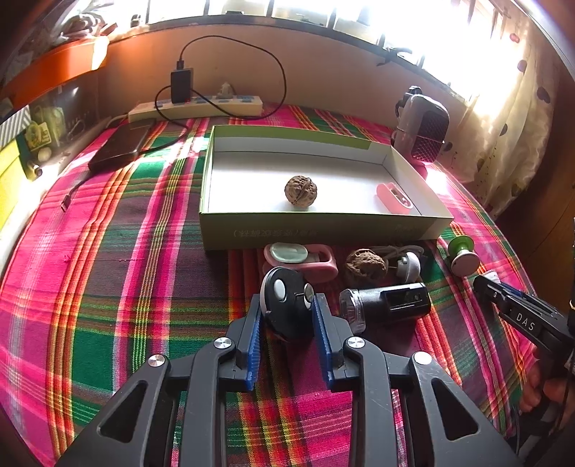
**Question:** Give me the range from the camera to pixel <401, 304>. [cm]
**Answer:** 12.4

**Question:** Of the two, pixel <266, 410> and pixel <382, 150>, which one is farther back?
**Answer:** pixel <382, 150>

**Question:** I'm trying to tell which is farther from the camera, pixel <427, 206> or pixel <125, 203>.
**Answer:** pixel <427, 206>

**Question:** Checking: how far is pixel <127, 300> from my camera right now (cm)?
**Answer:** 11.3

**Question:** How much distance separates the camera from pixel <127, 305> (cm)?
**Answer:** 11.1

